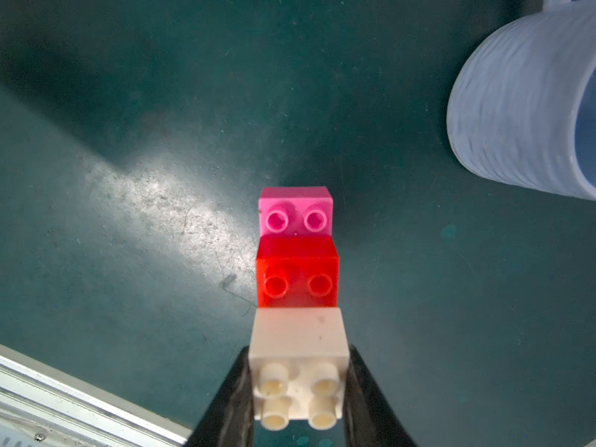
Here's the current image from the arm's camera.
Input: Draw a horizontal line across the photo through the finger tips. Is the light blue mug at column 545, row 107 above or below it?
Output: above
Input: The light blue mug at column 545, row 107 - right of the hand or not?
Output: yes
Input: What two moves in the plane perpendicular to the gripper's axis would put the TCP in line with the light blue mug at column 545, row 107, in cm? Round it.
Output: 12 cm right; 8 cm up
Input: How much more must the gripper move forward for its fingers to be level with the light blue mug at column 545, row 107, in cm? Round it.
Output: ~6 cm
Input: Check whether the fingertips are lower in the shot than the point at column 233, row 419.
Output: no
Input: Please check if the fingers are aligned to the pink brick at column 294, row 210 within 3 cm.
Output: no
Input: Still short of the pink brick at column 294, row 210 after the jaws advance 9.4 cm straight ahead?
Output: no
